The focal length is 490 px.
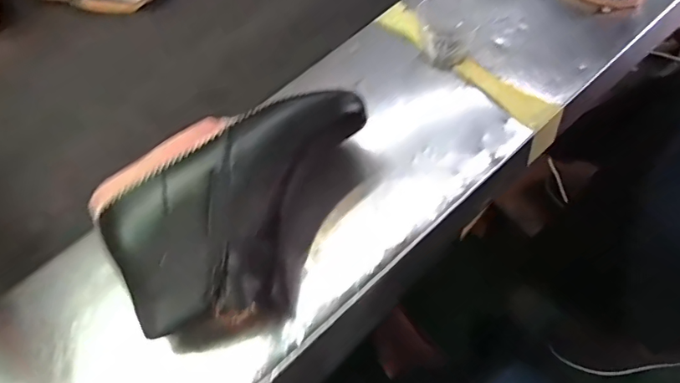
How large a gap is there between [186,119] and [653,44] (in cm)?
111.5

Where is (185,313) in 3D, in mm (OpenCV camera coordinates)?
(-118, 93, 371)

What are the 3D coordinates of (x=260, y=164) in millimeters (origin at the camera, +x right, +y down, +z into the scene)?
(-63, -21, 388)

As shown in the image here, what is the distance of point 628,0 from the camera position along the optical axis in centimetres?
51.9

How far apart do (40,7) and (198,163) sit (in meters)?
0.48

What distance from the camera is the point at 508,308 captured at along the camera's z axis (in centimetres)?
99.6

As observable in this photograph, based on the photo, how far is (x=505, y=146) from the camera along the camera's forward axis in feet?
1.48

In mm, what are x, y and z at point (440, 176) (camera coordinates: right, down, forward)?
(93, -14, 450)

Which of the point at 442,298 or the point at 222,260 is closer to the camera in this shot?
the point at 222,260

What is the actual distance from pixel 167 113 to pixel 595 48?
48.4cm

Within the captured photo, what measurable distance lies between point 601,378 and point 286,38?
2.740 feet

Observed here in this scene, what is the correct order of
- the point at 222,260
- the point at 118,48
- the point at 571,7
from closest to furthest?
the point at 222,260, the point at 571,7, the point at 118,48

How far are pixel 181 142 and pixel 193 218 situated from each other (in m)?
0.06

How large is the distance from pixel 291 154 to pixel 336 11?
1.025ft

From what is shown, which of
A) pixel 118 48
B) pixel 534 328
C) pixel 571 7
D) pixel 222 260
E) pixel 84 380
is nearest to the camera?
pixel 222 260

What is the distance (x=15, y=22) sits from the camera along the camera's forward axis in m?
0.67

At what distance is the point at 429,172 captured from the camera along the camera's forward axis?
1.486ft

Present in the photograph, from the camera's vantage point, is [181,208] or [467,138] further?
[467,138]

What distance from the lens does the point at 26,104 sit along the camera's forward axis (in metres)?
0.61

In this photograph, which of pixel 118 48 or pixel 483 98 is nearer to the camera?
pixel 483 98

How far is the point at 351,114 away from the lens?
0.42 m

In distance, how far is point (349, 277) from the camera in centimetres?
42.5

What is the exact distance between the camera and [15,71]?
2.092 feet
